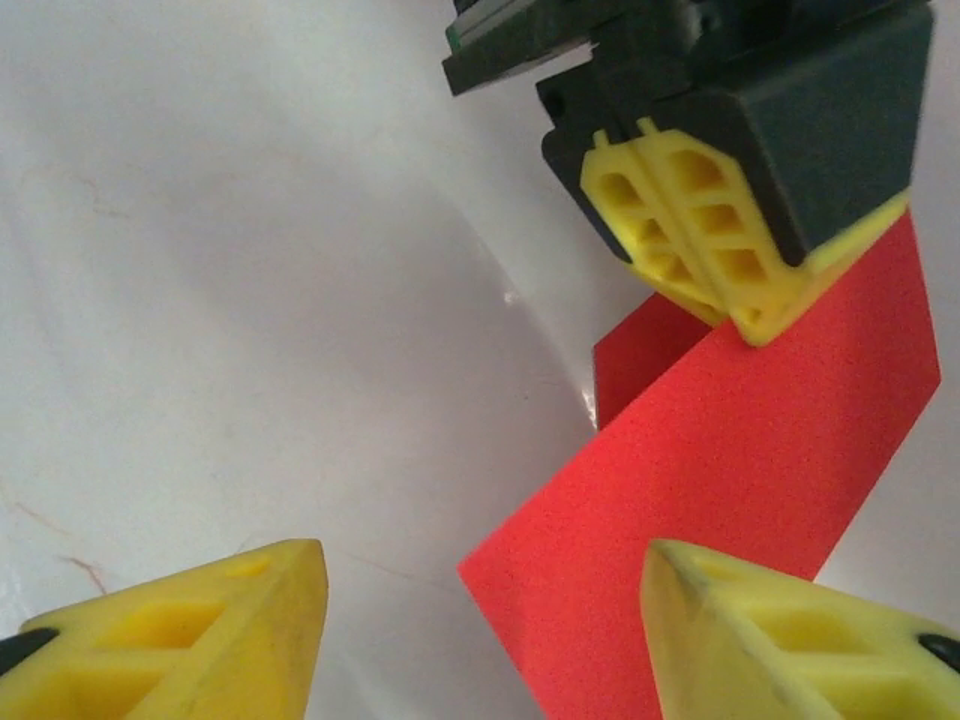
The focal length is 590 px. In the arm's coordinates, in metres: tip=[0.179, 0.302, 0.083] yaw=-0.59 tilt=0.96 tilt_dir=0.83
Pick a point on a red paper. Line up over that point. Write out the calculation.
Red paper: at (752, 453)
Where the gripper would land: (474, 577)
Gap right in the image ~ 0.069 m
Gap up in the image ~ 0.032 m
Image right, in the arm's axes = (cos(yaw), sin(yaw)) = (cos(-0.59), sin(-0.59)) = (0.831, -0.556)
Image up, in the arm's axes = (-sin(yaw), cos(yaw)) = (0.556, 0.831)
Move = gap right * image right + gap up * image up = 0.069 * (0.831, -0.556) + 0.032 * (0.556, 0.831) = (0.075, -0.012) m
Target = tip + move = (0.179, 0.302) + (0.075, -0.012) = (0.254, 0.290) m
Length of the move = sqrt(0.075**2 + (-0.012)**2) = 0.076 m
Lined up already (within 0.02 m)? 0.076 >= 0.02, so no
